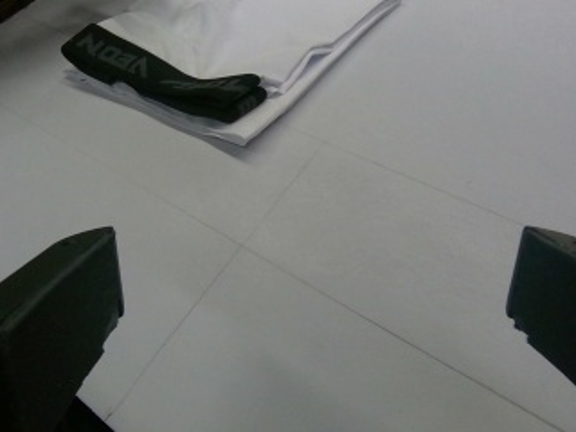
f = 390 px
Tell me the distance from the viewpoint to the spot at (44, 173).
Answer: Its depth is about 0.264 metres.
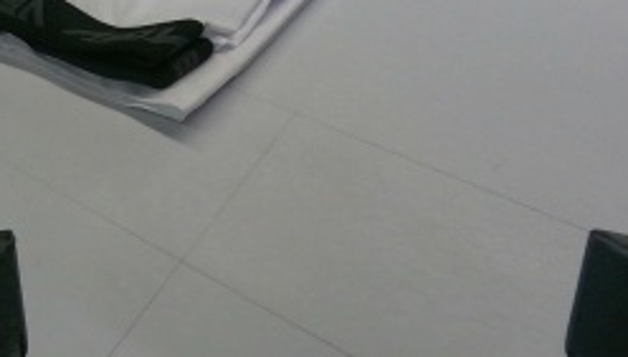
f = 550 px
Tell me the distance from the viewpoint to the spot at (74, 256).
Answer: Its depth is about 0.218 metres.
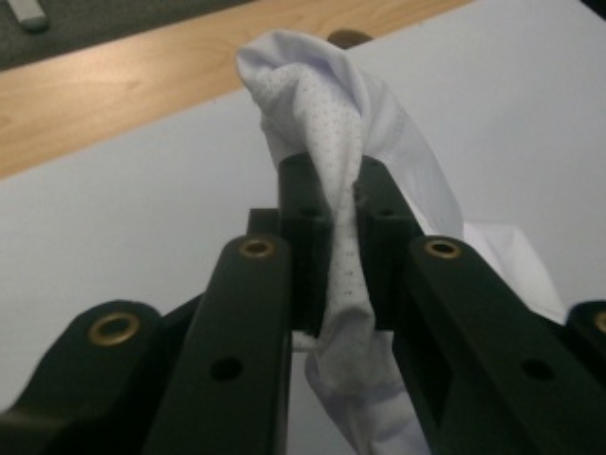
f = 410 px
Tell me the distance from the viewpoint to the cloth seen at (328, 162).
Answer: Its depth is about 0.100 metres.
